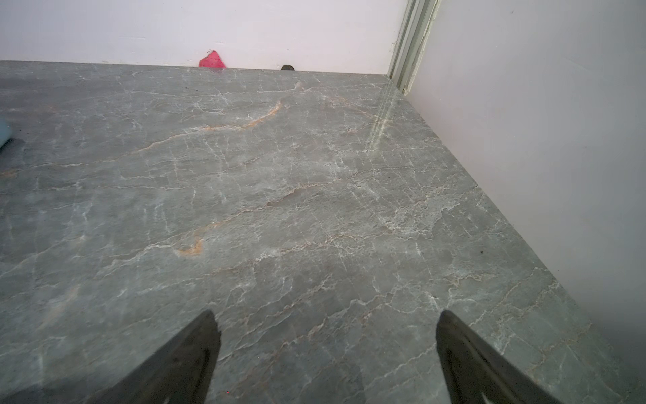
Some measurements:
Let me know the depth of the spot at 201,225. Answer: About 7.5 inches.
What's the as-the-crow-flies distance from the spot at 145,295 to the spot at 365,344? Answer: About 6.0 inches.
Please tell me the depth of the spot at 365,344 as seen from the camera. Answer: About 6.0 inches.
